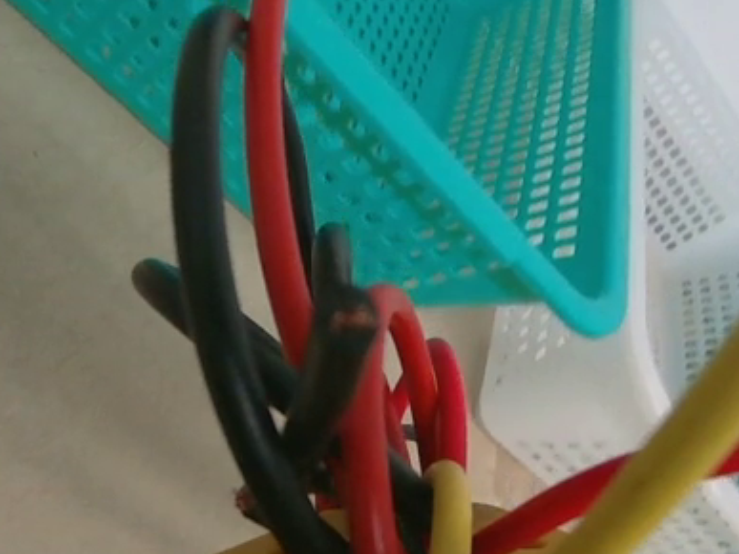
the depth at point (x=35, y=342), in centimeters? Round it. approx. 21 cm
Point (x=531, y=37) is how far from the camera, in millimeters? approx. 428 mm
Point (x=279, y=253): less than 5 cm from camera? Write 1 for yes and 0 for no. 0
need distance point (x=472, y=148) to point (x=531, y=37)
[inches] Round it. approx. 4 in
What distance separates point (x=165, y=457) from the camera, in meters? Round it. approx. 0.23 m
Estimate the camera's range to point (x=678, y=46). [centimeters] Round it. approx. 50 cm
